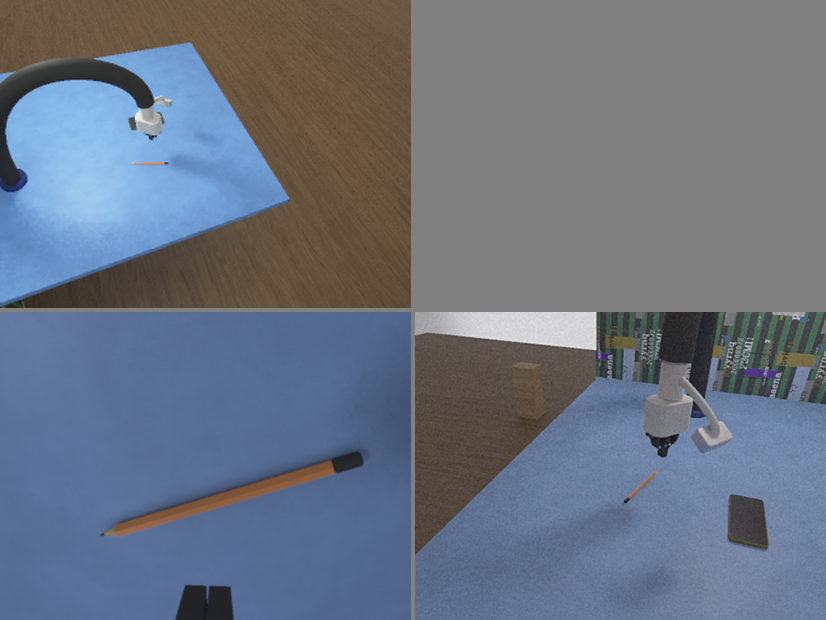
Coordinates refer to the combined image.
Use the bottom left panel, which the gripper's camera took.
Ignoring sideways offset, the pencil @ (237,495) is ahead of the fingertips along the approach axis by 0.095 m.
